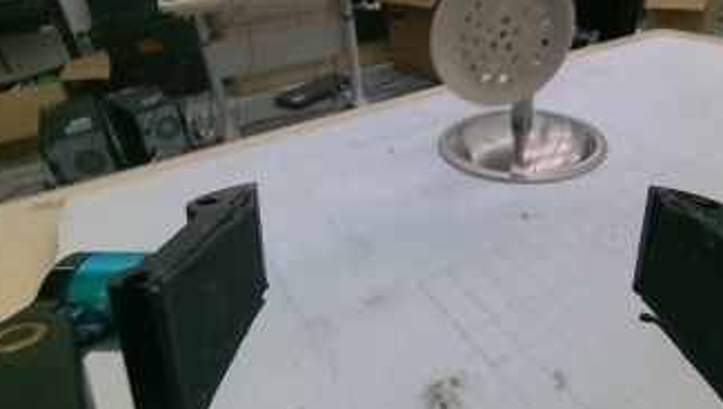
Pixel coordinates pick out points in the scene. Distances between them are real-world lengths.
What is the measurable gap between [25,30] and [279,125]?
1454 millimetres

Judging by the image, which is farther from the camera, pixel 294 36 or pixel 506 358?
pixel 294 36

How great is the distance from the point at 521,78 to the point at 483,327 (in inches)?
8.32

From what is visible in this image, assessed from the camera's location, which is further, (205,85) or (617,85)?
(205,85)

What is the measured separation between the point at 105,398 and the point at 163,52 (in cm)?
268.9

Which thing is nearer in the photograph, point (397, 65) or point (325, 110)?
point (325, 110)

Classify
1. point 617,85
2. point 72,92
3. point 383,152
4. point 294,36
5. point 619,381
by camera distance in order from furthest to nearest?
point 72,92
point 294,36
point 617,85
point 383,152
point 619,381

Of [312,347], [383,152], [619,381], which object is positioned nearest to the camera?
[619,381]

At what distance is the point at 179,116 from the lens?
168.6 cm

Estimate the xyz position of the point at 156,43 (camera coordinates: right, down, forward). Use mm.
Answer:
(-1064, -846, 2590)

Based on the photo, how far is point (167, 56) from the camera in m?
2.63

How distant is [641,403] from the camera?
0.21 metres

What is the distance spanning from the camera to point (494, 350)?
0.24 metres

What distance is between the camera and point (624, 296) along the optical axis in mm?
260

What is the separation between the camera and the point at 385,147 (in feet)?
1.50

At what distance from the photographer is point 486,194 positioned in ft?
1.20

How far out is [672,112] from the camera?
0.45 meters

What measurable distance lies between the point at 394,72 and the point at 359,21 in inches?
13.42

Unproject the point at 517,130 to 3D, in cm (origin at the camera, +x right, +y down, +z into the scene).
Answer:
(14.0, -6.7, 42.0)

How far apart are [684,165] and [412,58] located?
234.0 centimetres

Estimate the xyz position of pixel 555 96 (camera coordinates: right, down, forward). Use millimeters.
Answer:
(215, -120, 516)

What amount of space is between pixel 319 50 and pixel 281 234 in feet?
6.11

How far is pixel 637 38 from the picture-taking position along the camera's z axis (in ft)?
2.20
